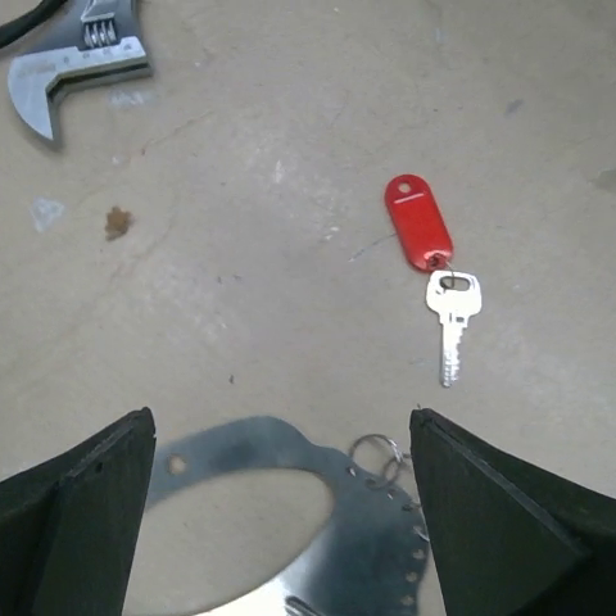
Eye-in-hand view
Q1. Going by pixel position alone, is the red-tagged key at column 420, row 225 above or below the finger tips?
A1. above

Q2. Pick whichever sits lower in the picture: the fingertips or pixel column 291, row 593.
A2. pixel column 291, row 593

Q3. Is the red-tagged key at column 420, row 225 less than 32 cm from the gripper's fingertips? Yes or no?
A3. yes

